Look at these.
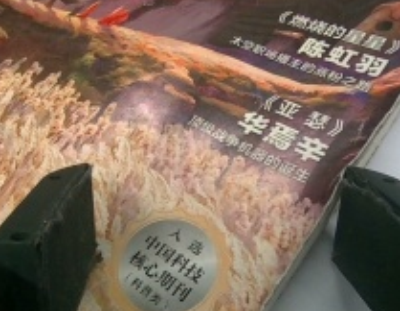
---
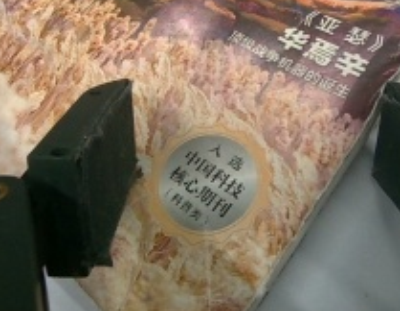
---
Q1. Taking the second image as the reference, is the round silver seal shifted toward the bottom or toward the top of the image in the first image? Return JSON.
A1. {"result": "toward the bottom"}

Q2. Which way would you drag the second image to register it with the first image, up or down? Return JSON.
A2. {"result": "down"}

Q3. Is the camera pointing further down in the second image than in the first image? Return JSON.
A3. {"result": "yes"}

